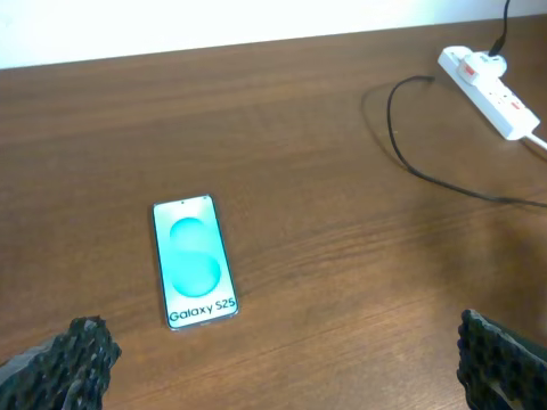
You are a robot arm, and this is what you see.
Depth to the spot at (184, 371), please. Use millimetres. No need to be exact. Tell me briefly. About 341 mm from the camera.
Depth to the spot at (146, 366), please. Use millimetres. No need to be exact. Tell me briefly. About 341 mm from the camera.
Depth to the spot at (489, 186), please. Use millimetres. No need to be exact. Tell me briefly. About 503 mm from the camera.
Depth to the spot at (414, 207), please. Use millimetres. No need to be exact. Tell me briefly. About 470 mm from the camera.
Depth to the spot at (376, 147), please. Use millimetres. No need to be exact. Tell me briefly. About 524 mm from the camera.
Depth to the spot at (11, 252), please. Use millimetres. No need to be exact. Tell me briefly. About 389 mm from the camera.
